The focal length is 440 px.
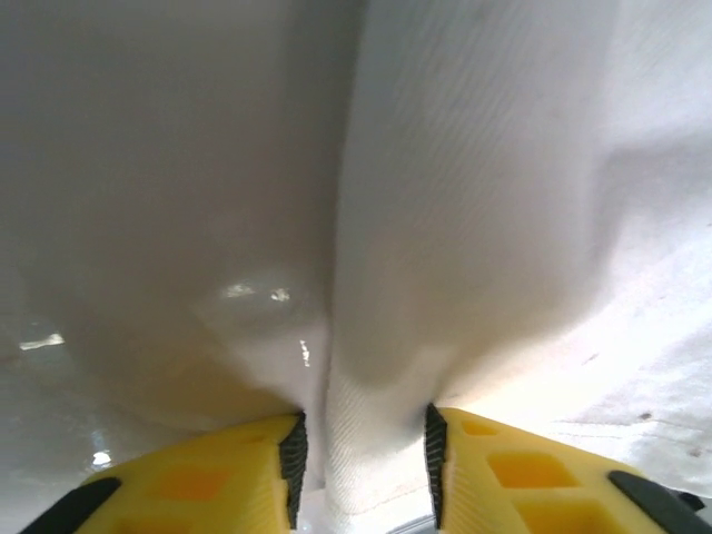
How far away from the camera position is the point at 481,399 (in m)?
0.114

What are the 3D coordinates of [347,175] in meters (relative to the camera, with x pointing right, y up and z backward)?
(-0.001, 0.013, -0.064)

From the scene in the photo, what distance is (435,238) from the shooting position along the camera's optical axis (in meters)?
0.077

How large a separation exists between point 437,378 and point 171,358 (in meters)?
0.058

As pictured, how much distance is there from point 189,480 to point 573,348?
0.097 metres

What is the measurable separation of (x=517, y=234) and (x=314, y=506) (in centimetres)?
9.7

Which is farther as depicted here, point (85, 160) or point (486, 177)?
point (486, 177)

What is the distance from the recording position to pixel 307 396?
93mm

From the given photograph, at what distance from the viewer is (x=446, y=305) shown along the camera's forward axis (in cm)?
9.1

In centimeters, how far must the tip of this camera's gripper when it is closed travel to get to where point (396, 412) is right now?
1.3

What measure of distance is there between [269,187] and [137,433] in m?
0.058

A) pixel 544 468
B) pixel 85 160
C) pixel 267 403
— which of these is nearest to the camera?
pixel 85 160

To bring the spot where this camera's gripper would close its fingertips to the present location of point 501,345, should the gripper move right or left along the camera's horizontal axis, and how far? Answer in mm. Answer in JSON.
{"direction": "right", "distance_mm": 33}

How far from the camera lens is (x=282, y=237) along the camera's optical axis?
6.8cm

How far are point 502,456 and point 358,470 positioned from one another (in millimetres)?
56

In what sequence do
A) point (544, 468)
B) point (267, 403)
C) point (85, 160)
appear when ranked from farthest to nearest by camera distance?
point (267, 403) > point (544, 468) > point (85, 160)

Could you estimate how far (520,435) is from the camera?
75mm

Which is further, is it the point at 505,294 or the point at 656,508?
the point at 505,294

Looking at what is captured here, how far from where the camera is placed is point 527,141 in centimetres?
7.0

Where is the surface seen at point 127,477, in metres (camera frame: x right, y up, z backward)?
(-0.033, -0.031, -0.063)

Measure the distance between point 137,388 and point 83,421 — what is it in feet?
0.039

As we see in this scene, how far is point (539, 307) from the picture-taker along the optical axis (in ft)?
0.335

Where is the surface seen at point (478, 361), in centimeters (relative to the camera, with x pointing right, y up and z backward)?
(2.9, -2.2, -10.3)

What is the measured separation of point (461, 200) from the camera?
2.89 inches

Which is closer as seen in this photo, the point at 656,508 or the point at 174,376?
the point at 656,508

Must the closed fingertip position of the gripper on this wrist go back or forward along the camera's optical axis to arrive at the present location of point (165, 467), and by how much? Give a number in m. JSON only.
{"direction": "back", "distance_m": 0.027}

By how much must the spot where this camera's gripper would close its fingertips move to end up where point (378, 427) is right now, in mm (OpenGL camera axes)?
(4, -4, -12)
